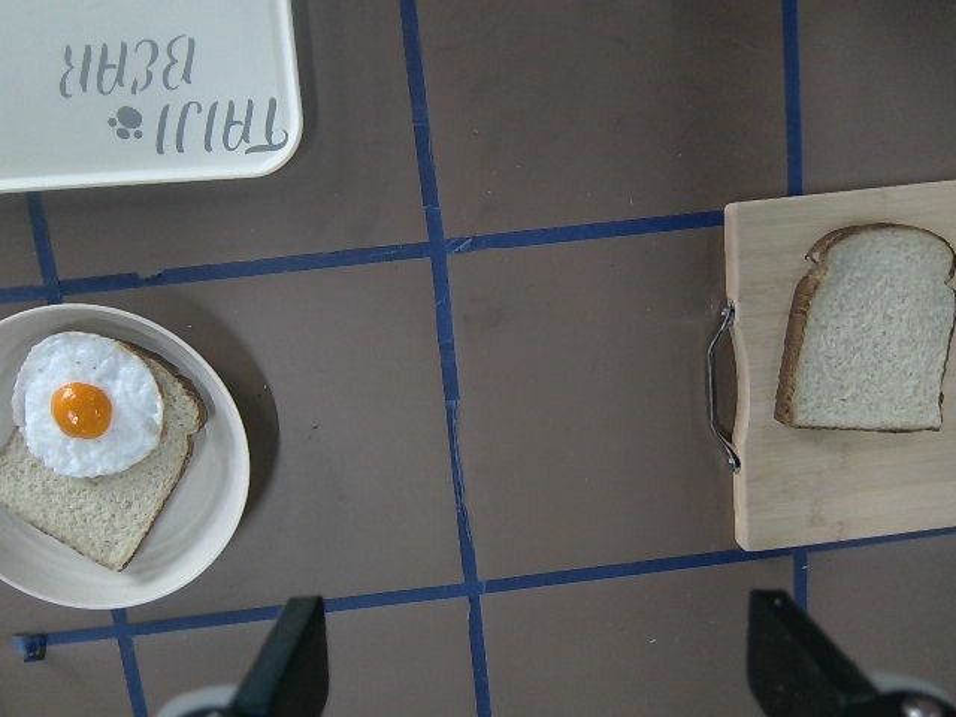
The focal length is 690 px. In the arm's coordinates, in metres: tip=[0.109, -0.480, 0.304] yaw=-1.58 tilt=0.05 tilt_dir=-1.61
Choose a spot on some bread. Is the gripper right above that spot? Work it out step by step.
Bread: pixel (874, 299)
Where the gripper would land: (475, 393)
Gap right in the picture ≈ 0.257 m
Gap up in the picture ≈ 0.057 m
Picture right, in the arm's axes = (cos(yaw), sin(yaw)) = (cos(-1.58), sin(-1.58)) = (-0.009, -1.000)
Picture up, in the arm's axes = (-sin(yaw), cos(yaw)) = (1.000, -0.009)
Move = gap right × picture right + gap up × picture up = 0.257 × (-0.009, -1.000) + 0.057 × (1.000, -0.009) = (0.055, -0.258) m
Target = tip + move = (0.109, -0.480) + (0.055, -0.258) = (0.164, -0.738) m
Distance to move = √(0.055² + (-0.258)²) = 0.264 m
Lined up (within 0.02 m)? 0.264 ≥ 0.02, so no
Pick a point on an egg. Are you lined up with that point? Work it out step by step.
Egg: pixel (87, 399)
Where the gripper would land: (475, 393)
Gap right in the picture ≈ -0.238 m
Gap up in the picture ≈ 0.010 m
Picture right, in the arm's axes = (cos(yaw), sin(yaw)) = (cos(-1.58), sin(-1.58)) = (-0.009, -1.000)
Picture up, in the arm's axes = (-sin(yaw), cos(yaw)) = (1.000, -0.009)
Move = gap right × picture right + gap up × picture up = -0.238 × (-0.009, -1.000) + 0.010 × (1.000, -0.009) = (0.012, 0.238) m
Target = tip + move = (0.109, -0.480) + (0.012, 0.238) = (0.121, -0.242) m
Distance to move = √(0.012² + 0.238²) = 0.238 m
Lined up (within 0.02 m)? 0.238 ≥ 0.02, so no
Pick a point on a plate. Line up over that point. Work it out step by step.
Plate: pixel (197, 522)
Where the gripper would land: (475, 393)
Gap right in the picture ≈ -0.186 m
Gap up in the picture ≈ -0.080 m
Picture right, in the arm's axes = (cos(yaw), sin(yaw)) = (cos(-1.58), sin(-1.58)) = (-0.009, -1.000)
Picture up, in the arm's axes = (-sin(yaw), cos(yaw)) = (1.000, -0.009)
Move = gap right × picture right + gap up × picture up = -0.186 × (-0.009, -1.000) + (-0.080) × (1.000, -0.009) = (-0.078, 0.187) m
Target = tip + move = (0.109, -0.480) + (-0.078, 0.187) = (0.031, -0.293) m
Distance to move = √((-0.078)² + 0.187²) = 0.203 m
Already lined up (within 0.02 m)? 0.203 ≥ 0.02, so no
